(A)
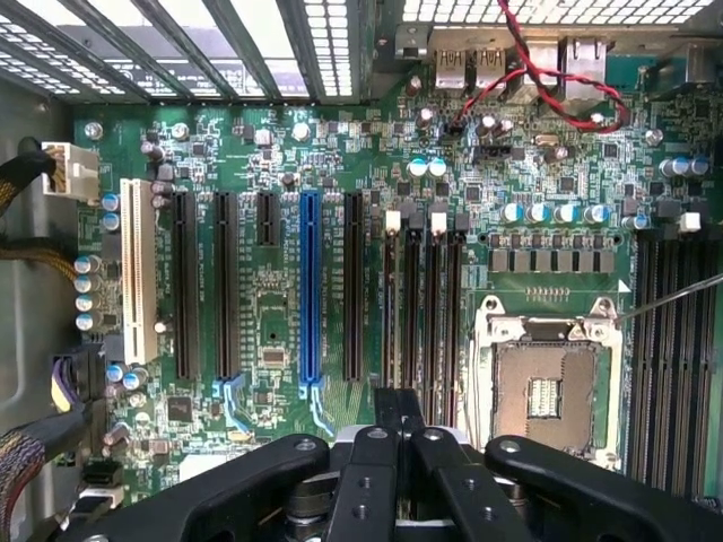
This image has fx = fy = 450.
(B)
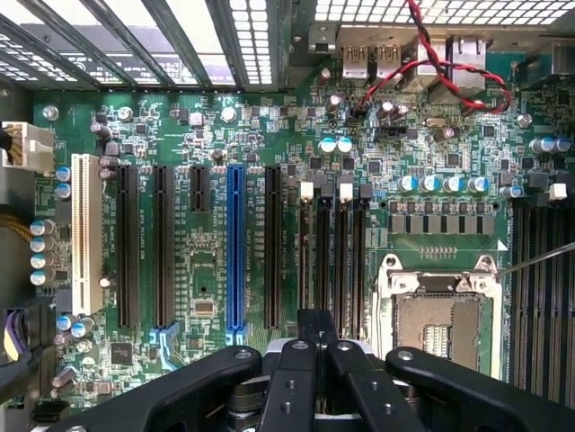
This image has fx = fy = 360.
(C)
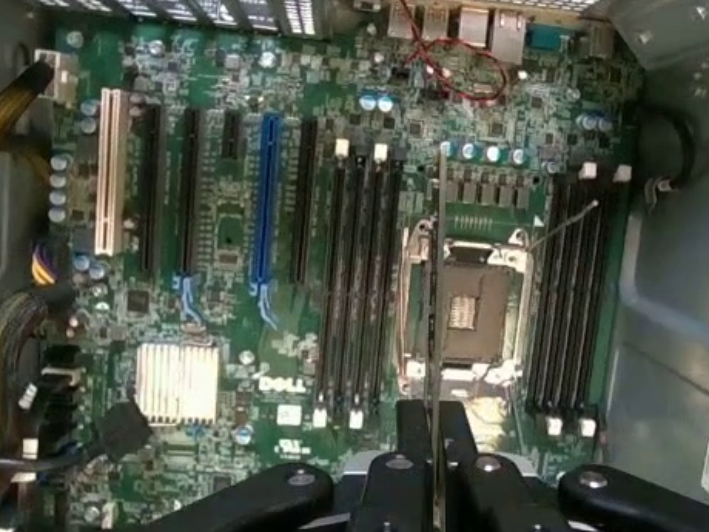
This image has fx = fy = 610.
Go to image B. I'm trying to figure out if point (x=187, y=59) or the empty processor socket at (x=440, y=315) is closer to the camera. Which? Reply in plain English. Point (x=187, y=59) sits closer.
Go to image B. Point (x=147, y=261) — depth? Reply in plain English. I'd say 0.203 m.
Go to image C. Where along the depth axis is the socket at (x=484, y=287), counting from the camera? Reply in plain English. 0.349 m from the camera.
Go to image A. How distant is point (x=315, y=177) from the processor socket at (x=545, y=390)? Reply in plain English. 0.156 m
